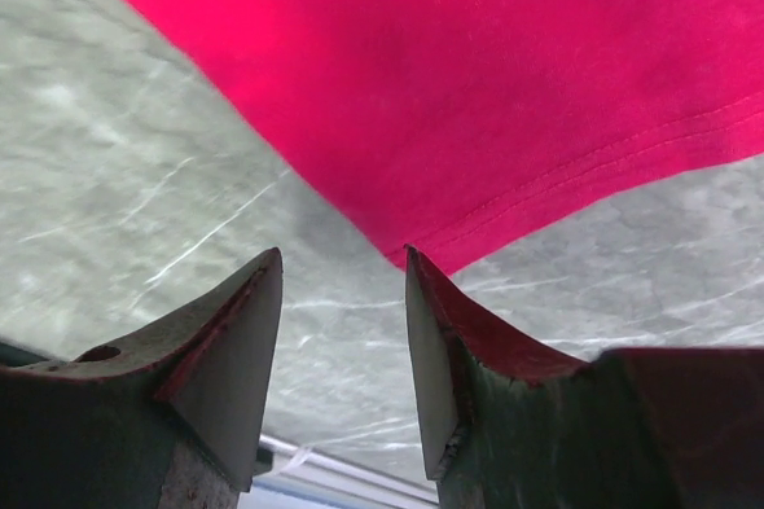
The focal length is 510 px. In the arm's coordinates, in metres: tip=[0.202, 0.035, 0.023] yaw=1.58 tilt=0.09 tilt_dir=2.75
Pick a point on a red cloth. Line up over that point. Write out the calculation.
Red cloth: pixel (474, 64)
Going straight down, the gripper lands at: (341, 221)
Gap right in the picture ≈ 0.034 m
Gap up in the picture ≈ 0.055 m
Picture right, in the arm's axes = (cos(yaw), sin(yaw)) = (cos(1.58), sin(1.58)) = (-0.009, 1.000)
Picture up, in the arm's axes = (-sin(yaw), cos(yaw)) = (-1.000, -0.009)
Move = gap right × picture right + gap up × picture up = 0.034 × (-0.009, 1.000) + 0.055 × (-1.000, -0.009) = (-0.055, 0.034) m
New position = tip + move = (0.202, 0.035) + (-0.055, 0.034) = (0.147, 0.069) m
Length of the move = √((-0.055)² + 0.034²) = 0.065 m
Lined up already (within 0.02 m)? 0.065 ≥ 0.02, so no
